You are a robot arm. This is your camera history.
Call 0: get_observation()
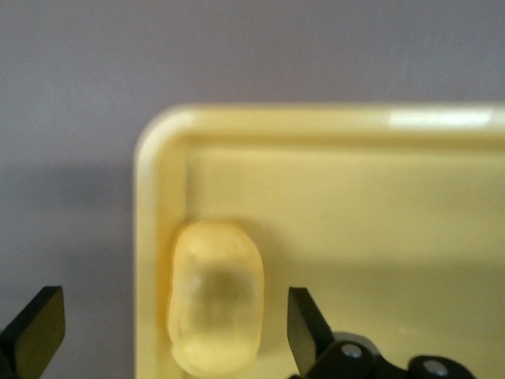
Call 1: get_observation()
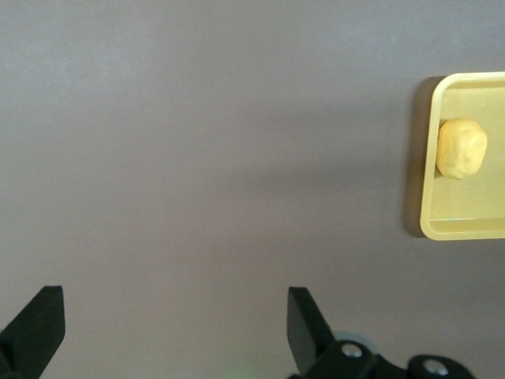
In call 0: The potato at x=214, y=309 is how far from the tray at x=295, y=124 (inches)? 4.8 inches
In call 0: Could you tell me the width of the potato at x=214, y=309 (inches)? 2.3 inches
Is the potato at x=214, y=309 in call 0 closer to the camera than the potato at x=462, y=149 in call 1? Yes
